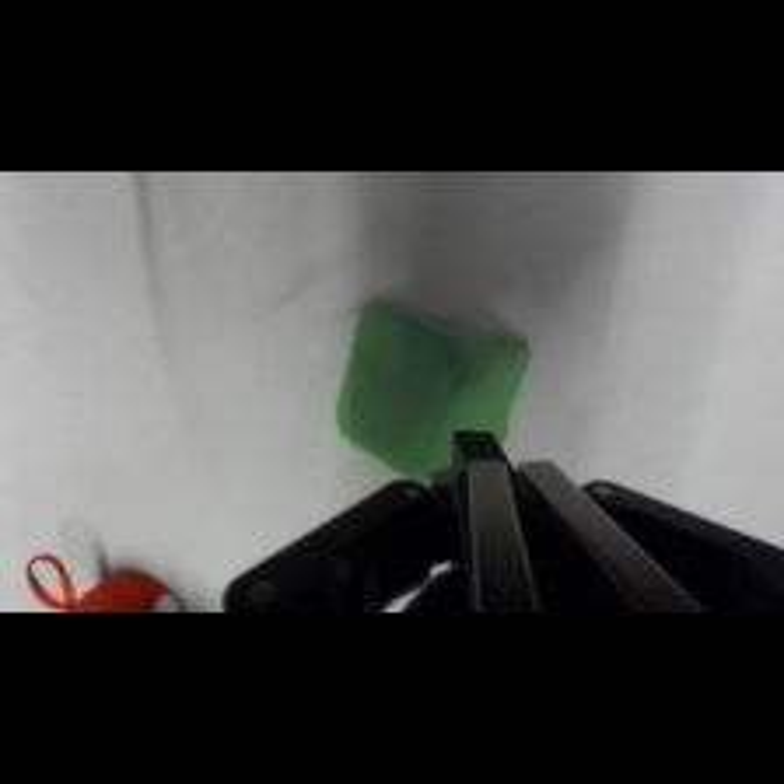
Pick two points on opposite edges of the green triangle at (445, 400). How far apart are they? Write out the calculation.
True size: about 9.4 cm
Opposite edges: (344, 375), (510, 417)
Size in the image = sqrt((510 - 344)^2 + (417 - 375)^2) = 171 px
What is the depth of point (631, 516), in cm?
9.9
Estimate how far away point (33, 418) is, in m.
0.245
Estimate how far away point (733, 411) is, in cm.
25.7
